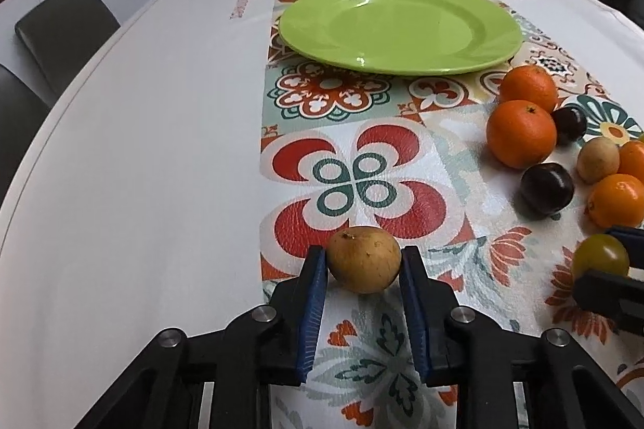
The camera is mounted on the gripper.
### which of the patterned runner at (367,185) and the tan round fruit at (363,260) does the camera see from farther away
The patterned runner.

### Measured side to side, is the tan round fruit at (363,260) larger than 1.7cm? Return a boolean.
True

